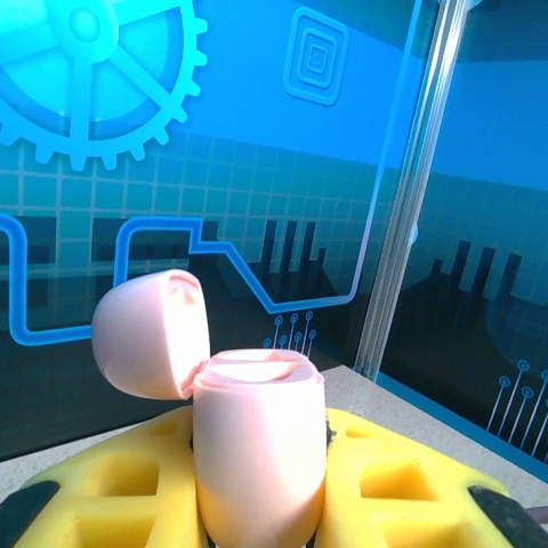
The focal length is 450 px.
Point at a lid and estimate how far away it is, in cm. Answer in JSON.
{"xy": [150, 337], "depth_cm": 7.5}
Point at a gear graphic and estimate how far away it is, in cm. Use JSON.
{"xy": [81, 29], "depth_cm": 44.7}
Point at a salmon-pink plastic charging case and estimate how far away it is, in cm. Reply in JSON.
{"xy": [259, 440], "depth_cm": 6.7}
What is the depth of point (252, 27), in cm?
56.5
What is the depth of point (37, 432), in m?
0.539
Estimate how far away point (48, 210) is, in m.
0.479
